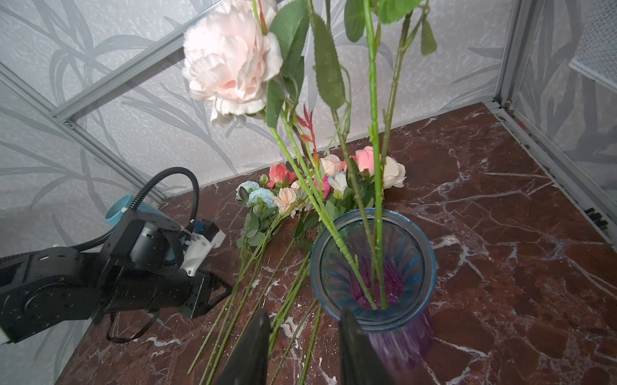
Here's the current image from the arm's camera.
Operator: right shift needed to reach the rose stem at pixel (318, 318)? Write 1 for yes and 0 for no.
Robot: 1
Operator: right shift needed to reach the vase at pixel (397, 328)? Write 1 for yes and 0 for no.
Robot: 1
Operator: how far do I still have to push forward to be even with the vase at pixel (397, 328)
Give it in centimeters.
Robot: Approximately 3.1 cm.
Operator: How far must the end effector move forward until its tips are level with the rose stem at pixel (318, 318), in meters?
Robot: Approximately 0.183 m.
